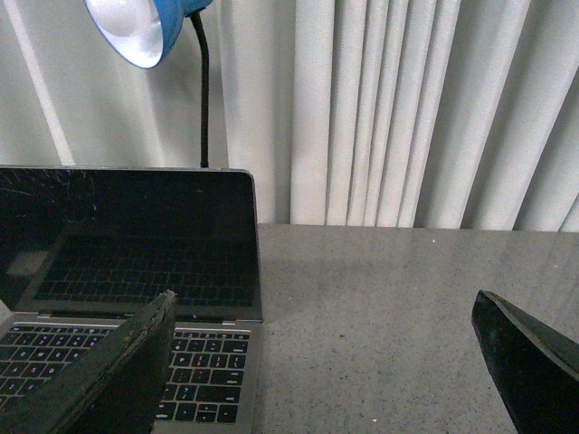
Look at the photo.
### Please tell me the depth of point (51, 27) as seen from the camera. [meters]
0.476

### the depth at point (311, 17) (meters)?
0.446

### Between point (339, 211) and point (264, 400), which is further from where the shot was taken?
point (339, 211)

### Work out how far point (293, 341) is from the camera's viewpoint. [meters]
0.411

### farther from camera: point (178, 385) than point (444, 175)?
nope

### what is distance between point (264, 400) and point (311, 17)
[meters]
0.443

